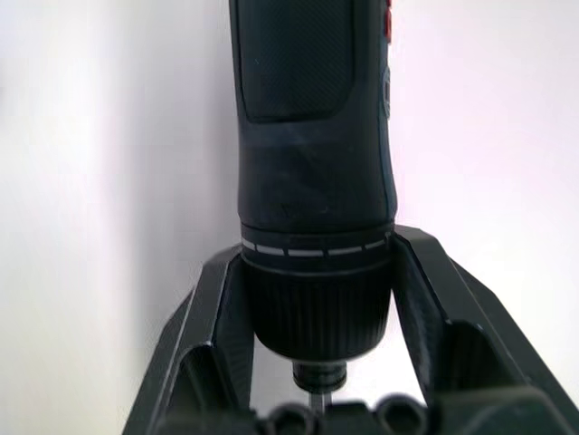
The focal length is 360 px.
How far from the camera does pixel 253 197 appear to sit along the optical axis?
7.8cm

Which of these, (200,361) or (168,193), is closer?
(200,361)

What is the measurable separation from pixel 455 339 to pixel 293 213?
0.038 meters

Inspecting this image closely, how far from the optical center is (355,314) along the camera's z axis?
0.079 metres

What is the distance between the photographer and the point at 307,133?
7.2cm

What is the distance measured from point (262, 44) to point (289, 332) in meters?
0.062

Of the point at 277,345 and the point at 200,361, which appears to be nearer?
the point at 200,361

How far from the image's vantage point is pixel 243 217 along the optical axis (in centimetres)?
8.1

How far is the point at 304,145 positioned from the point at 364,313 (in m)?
0.039

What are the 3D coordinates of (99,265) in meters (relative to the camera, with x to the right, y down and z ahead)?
(-0.088, 0.023, 0.163)

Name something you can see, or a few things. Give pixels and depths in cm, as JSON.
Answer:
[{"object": "electric screwdriver", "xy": [311, 136], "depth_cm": 7.2}]

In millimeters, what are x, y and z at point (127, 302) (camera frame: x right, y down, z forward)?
(-74, 39, 160)

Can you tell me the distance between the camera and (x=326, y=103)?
0.071 meters

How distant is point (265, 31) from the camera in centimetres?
7.1

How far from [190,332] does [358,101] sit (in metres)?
0.054

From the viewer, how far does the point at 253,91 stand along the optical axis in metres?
0.074

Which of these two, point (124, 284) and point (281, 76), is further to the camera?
point (124, 284)

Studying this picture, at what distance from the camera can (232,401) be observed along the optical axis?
0.218ft
